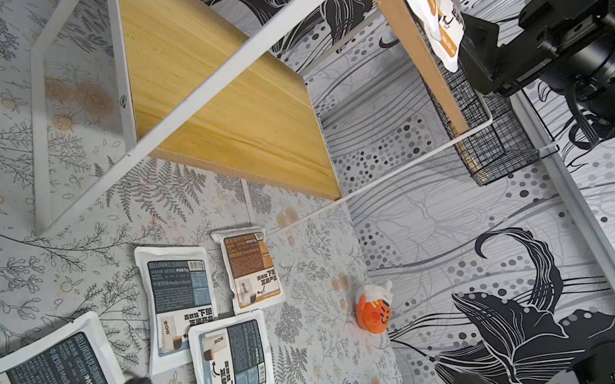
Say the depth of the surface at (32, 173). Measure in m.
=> About 0.299 meters from the camera.
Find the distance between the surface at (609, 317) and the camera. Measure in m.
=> Close to 0.609 meters.
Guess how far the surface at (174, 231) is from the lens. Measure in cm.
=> It's roughly 40.0 centimeters from the lens.
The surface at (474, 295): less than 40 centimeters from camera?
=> no
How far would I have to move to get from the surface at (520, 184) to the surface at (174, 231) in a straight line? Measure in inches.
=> approx 28.0 inches
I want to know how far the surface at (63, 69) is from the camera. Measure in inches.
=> Close to 14.6 inches.
